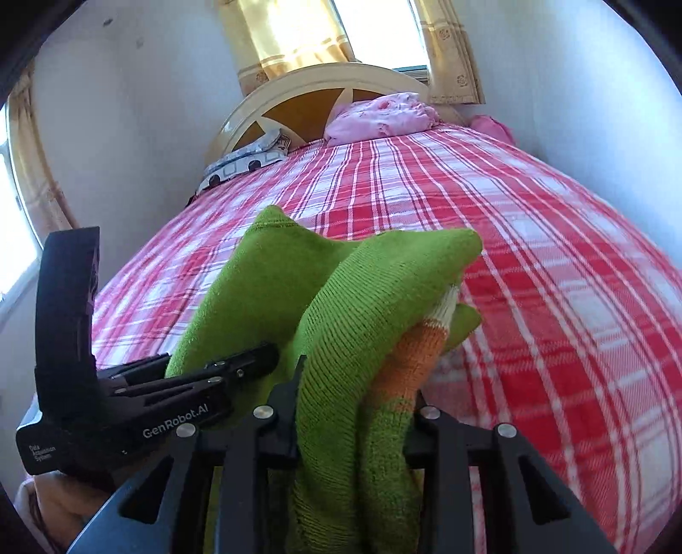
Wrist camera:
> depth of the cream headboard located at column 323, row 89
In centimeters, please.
Roughly 123.1 cm
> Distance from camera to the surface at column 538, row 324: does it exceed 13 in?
No
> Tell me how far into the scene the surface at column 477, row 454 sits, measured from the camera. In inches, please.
Roughly 2.4 in
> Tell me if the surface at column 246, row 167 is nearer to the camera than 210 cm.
Yes
